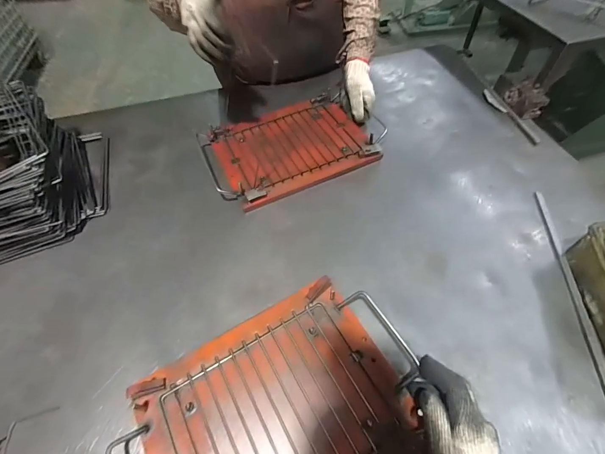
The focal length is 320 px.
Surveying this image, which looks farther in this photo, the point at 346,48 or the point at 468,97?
the point at 468,97

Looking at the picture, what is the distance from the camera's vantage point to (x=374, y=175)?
62.6 cm

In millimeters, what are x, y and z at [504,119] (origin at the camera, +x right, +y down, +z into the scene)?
(453, -240, 720)

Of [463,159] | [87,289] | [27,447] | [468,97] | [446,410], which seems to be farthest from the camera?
[468,97]

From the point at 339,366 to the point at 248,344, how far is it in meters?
0.127

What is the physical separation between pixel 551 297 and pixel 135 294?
63.0 cm

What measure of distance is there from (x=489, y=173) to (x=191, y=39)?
60.5 cm

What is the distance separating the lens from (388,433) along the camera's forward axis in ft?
1.255

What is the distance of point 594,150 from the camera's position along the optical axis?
5.217ft

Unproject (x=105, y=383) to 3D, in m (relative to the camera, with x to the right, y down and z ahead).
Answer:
(-0.268, 0.213, 0.438)

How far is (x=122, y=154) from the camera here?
707 mm

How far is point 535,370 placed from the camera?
42.8cm

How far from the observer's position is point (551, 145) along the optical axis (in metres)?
0.656

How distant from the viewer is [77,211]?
1.939ft

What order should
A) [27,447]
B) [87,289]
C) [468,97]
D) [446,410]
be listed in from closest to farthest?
[446,410]
[27,447]
[87,289]
[468,97]

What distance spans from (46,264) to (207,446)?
0.408 meters

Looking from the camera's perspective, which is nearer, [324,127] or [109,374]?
[109,374]

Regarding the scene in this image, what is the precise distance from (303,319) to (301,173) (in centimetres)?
29.6

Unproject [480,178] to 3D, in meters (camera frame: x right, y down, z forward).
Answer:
(0.353, -0.096, 0.638)

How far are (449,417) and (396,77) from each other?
788 millimetres

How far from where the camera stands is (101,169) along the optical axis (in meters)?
0.674

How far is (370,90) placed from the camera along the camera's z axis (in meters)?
0.692

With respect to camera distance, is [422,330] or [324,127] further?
[324,127]
